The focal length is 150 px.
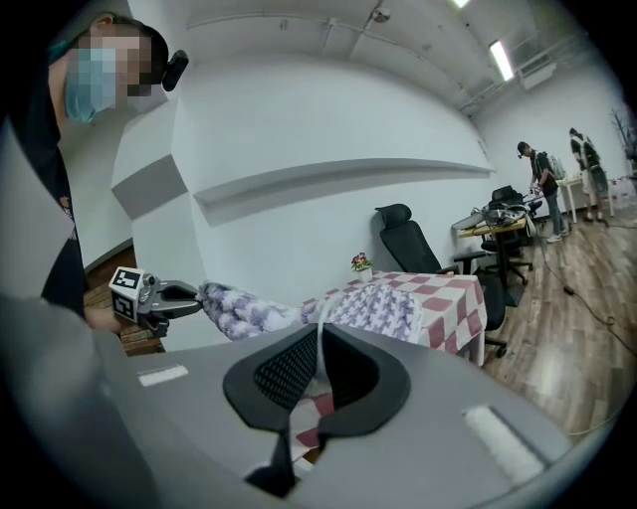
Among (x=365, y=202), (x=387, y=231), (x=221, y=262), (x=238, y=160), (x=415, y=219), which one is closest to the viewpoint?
(x=238, y=160)

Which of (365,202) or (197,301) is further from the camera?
(365,202)

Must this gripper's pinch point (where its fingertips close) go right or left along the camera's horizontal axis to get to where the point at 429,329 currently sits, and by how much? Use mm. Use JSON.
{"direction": "right", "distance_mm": 260}

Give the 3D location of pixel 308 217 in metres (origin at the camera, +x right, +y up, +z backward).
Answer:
(-0.082, 0.205, -0.916)

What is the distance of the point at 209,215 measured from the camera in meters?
0.75

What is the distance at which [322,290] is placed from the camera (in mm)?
903

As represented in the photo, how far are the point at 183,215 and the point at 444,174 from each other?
2446mm

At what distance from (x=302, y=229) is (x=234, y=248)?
0.41 metres

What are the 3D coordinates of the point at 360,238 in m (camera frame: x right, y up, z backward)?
(0.271, 0.083, -1.006)

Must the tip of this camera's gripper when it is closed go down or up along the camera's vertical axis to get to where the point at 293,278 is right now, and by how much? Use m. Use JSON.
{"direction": "down", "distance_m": 0.115}

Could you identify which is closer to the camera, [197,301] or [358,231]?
[197,301]

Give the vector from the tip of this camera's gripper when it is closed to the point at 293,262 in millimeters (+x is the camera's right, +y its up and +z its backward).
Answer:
(-158, -22, -764)

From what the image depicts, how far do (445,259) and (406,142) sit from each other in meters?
1.18

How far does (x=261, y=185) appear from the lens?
32.37 inches

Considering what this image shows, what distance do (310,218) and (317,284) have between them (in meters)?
0.41

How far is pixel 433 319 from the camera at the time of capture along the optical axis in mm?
297

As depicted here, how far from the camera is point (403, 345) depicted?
0.223ft

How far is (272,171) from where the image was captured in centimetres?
72.3

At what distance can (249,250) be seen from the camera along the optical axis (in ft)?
2.65

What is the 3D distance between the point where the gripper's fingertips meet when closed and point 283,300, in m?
0.80

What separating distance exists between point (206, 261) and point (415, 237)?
1307 millimetres

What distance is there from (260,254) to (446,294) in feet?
2.84

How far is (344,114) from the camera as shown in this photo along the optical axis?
0.89m

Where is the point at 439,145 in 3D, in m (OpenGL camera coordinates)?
(1.335, 1.185, -1.228)

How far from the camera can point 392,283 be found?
63.0 centimetres

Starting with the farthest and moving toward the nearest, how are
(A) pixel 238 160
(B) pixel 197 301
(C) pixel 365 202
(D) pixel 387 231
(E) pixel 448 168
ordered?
1. (E) pixel 448 168
2. (C) pixel 365 202
3. (D) pixel 387 231
4. (A) pixel 238 160
5. (B) pixel 197 301
